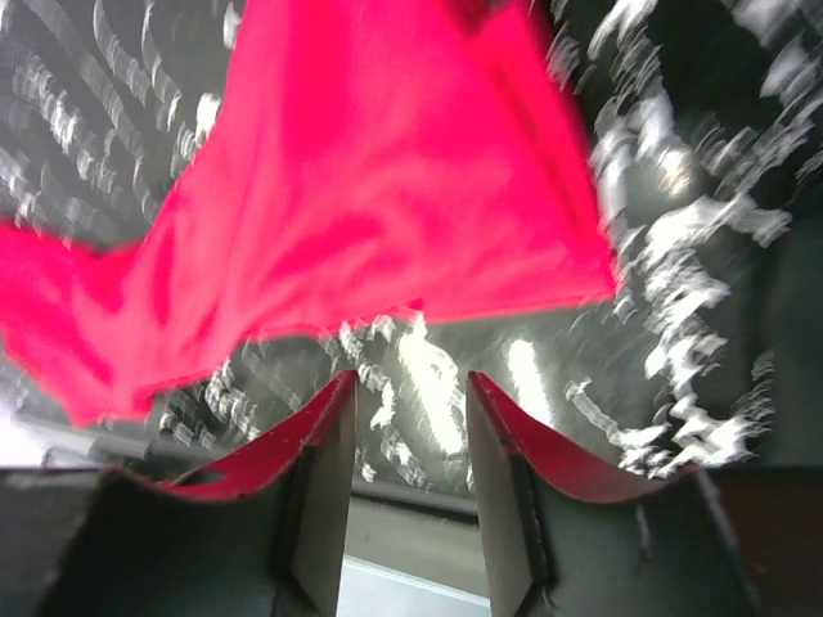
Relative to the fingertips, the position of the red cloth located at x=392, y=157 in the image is higher.
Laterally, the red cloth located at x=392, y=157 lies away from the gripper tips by 0.7 centimetres to the left.
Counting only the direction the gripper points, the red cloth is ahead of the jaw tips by 9.5 centimetres.
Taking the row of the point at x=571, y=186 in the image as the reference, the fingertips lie below it.
